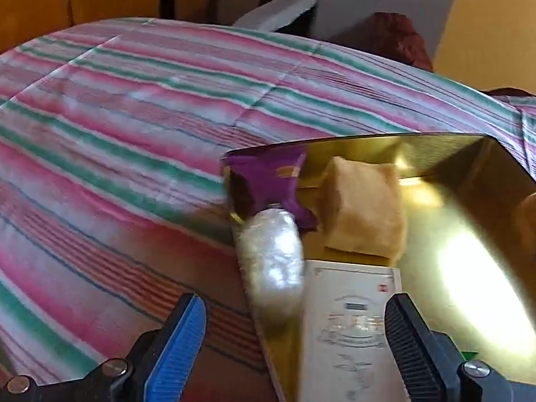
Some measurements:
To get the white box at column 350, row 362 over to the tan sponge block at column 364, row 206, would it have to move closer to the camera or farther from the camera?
Farther
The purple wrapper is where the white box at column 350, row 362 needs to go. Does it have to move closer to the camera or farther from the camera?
Farther
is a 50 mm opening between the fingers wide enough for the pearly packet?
Yes
